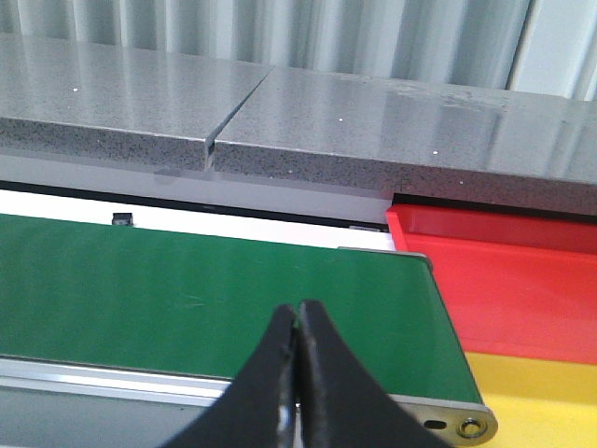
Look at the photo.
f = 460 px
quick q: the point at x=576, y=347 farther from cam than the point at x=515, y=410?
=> Yes.
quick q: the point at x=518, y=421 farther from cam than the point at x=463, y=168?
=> No.
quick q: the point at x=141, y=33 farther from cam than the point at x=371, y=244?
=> Yes.
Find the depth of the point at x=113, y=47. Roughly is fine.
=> Approx. 1062 millimeters.
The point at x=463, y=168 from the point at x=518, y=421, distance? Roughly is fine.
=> Approx. 272 millimeters.
